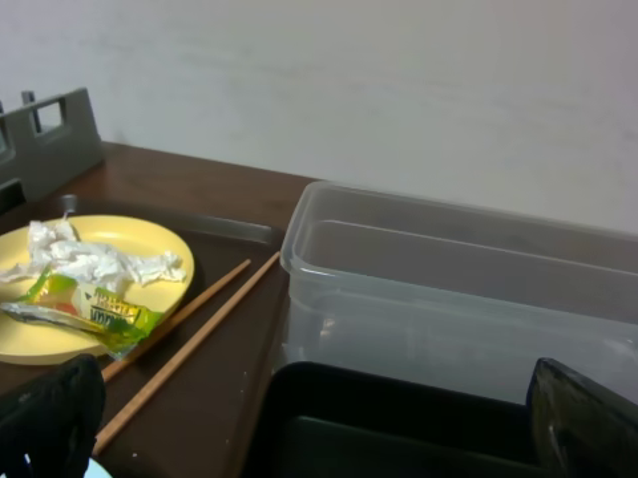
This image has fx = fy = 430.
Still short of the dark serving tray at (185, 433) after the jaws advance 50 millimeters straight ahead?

yes

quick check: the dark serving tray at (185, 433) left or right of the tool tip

left

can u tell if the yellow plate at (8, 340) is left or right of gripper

left

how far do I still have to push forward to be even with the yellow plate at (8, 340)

17.2 centimeters

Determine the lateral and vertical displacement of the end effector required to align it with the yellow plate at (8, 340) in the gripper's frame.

left by 21.5 centimeters, then down by 12.1 centimeters

